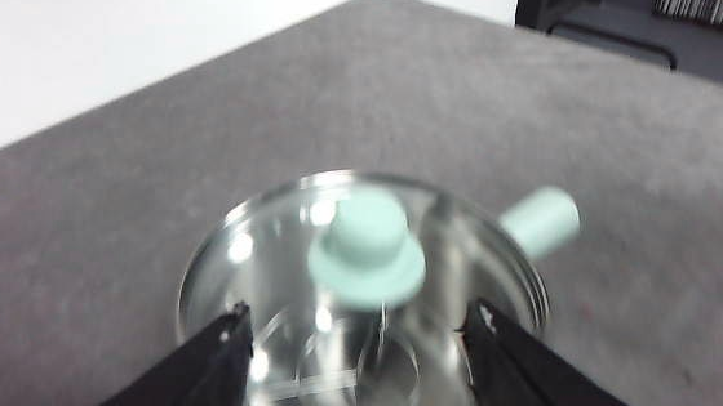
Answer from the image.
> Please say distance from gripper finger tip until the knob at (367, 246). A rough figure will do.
Roughly 10 centimetres
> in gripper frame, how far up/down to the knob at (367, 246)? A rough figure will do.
Down: 4 centimetres
